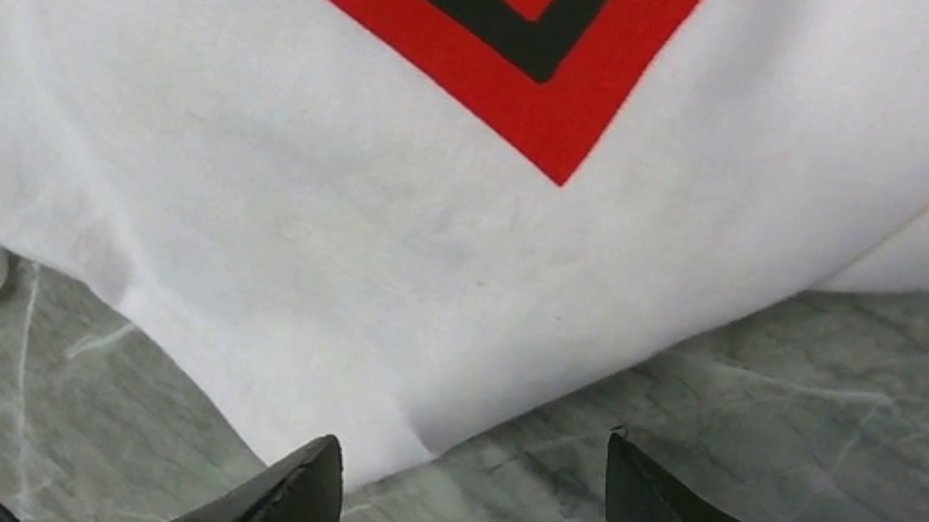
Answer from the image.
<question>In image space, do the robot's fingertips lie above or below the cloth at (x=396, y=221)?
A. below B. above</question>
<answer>A</answer>
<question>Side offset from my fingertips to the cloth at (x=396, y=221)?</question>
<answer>Left: 1.2 centimeters.</answer>
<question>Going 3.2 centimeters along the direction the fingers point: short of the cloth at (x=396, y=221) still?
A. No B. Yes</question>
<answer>A</answer>
